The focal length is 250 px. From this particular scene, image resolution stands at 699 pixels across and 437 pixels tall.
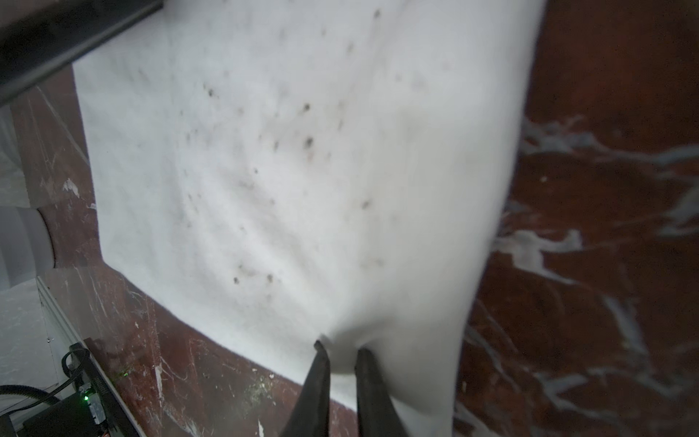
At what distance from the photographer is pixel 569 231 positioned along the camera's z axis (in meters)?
0.061

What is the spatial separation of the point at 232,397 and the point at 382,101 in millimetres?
188

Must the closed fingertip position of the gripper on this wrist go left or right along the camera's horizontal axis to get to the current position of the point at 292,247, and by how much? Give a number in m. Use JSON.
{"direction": "left", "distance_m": 0.017}

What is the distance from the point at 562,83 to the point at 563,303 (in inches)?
2.00

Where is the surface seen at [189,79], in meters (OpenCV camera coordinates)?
(-0.063, -0.055, 0.102)

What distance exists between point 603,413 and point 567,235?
1.77 inches

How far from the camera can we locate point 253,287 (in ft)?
0.369

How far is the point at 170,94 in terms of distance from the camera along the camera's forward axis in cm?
11.1

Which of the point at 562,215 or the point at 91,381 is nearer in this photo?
the point at 562,215

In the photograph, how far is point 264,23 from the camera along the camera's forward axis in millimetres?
80

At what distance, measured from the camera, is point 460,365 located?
0.080m

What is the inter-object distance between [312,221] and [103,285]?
1.009ft

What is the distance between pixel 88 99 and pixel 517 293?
24.0 centimetres

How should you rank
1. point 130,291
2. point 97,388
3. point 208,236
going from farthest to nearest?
point 97,388 → point 130,291 → point 208,236

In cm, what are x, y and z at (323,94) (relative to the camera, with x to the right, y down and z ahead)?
(-0.5, -3.6, 7.5)

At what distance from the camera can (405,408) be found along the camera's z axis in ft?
0.299

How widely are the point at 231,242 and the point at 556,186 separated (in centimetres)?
11.6

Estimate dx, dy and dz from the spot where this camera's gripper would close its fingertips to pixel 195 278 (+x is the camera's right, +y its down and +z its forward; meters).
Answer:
(-0.081, -0.019, 0.045)

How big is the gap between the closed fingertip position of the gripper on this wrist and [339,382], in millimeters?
14

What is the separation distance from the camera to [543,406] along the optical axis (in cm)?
7.0

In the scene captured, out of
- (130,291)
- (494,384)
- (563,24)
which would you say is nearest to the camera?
(563,24)

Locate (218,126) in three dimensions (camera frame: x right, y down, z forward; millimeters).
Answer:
(-49, -35, 100)

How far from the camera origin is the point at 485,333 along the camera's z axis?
7.5cm

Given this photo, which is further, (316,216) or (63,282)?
(63,282)

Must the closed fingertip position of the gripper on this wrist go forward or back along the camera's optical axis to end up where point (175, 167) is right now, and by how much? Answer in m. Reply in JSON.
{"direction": "forward", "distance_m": 0.028}

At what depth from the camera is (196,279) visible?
0.139 m

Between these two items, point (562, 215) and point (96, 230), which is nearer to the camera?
point (562, 215)
